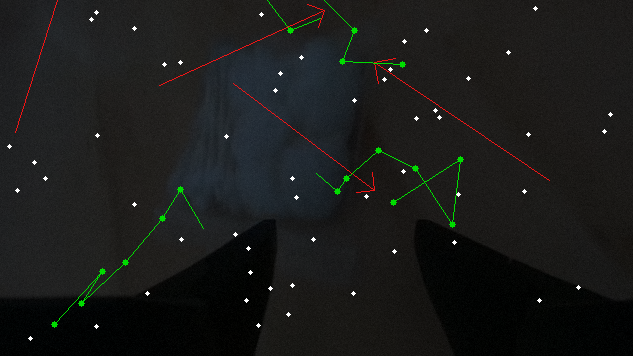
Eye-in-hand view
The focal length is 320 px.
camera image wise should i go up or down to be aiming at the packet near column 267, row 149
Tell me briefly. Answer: Move up in the image.
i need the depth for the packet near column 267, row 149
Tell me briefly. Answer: Roughly 0.131 metres.
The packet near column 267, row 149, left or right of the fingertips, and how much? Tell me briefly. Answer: That's 0.031 metres to the left.
